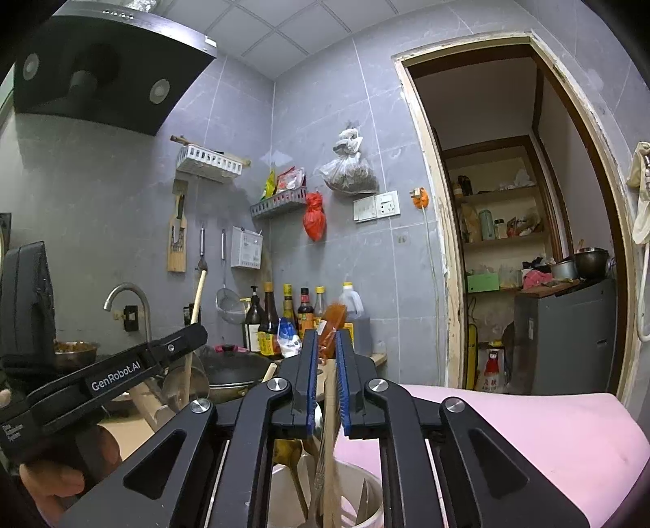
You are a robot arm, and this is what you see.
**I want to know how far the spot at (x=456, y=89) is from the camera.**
Its depth is about 1255 millimetres.

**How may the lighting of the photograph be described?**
The room is evenly lit overall, while the space beyond the doorway appears somewhat dimmer.

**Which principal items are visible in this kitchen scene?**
The scene contains a range hood, a faucet, bottles, wall-mounted baskets, hanging utensils, a wall socket and a pink-covered surface.

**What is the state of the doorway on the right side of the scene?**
Open

